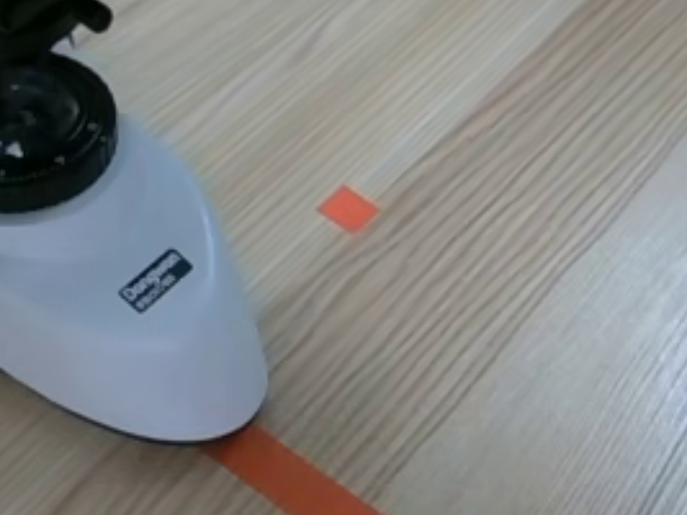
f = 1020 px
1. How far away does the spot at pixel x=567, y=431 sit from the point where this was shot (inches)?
about 14.2 inches
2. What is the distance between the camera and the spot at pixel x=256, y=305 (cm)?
about 38.3 centimeters
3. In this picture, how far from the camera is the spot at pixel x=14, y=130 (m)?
about 0.304 meters
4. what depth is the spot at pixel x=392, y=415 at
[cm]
about 35.6 centimeters
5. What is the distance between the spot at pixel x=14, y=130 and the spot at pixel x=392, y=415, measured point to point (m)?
about 0.159 meters
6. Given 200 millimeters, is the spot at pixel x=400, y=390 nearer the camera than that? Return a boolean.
false
